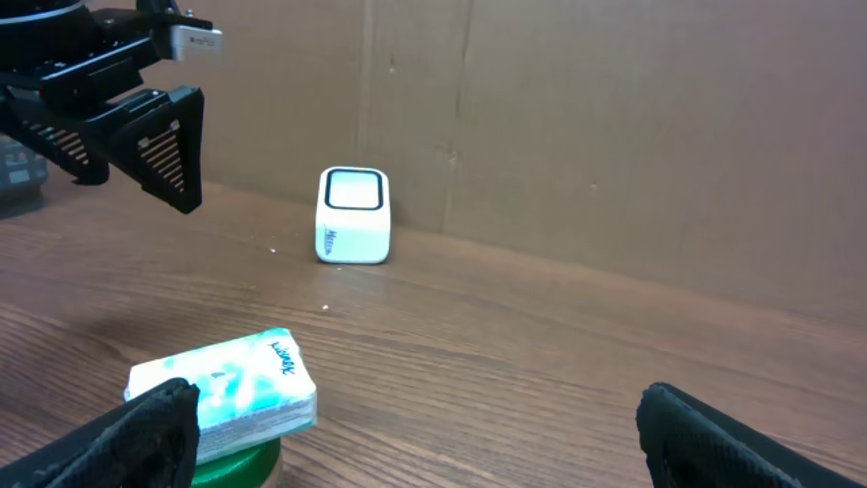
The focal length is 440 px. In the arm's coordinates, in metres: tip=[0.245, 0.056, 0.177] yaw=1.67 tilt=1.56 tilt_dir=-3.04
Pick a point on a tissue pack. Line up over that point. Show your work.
Tissue pack: pixel (248, 372)
Going straight down, the gripper lands: below the picture
Offset right in the picture ~ -0.078 m
Offset up in the picture ~ 0.089 m
Picture right, in the arm's axes = (cos(yaw), sin(yaw)) = (cos(1.67), sin(1.67)) = (-0.099, 0.995)
Picture up, in the arm's axes = (-sin(yaw), cos(yaw)) = (-0.995, -0.099)
Move = offset right * picture right + offset up * picture up = -0.078 * (-0.099, 0.995) + 0.089 * (-0.995, -0.099) = (-0.081, -0.086) m
Goal = tip + move = (0.245, 0.056) + (-0.081, -0.086) = (0.164, -0.030) m
Distance to move = sqrt((-0.081)**2 + (-0.086)**2) = 0.118 m
Lined up before moving (within 0.02 m)? 0.118 >= 0.02, so no
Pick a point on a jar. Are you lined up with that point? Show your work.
Jar: pixel (248, 468)
Going straight down, the gripper lands: below the picture
Offset right in the picture ~ -0.068 m
Offset up in the picture ~ 0.057 m
Picture right, in the arm's axes = (cos(yaw), sin(yaw)) = (cos(1.67), sin(1.67)) = (-0.099, 0.995)
Picture up, in the arm's axes = (-sin(yaw), cos(yaw)) = (-0.995, -0.099)
Move = offset right * picture right + offset up * picture up = -0.068 * (-0.099, 0.995) + 0.057 * (-0.995, -0.099) = (-0.050, -0.073) m
Goal = tip + move = (0.245, 0.056) + (-0.050, -0.073) = (0.195, -0.017) m
Distance to move = sqrt((-0.050)**2 + (-0.073)**2) = 0.088 m
Lined up (within 0.02 m)? 0.088 >= 0.02, so no
